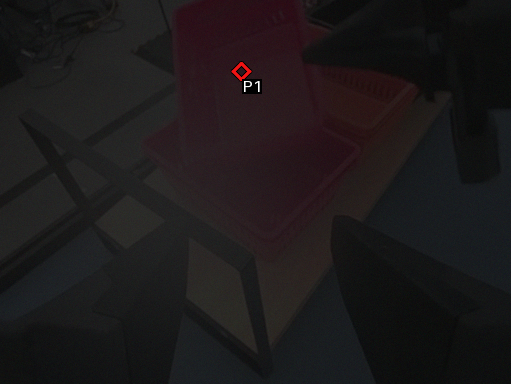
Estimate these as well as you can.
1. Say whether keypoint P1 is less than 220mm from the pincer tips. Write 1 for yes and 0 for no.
0
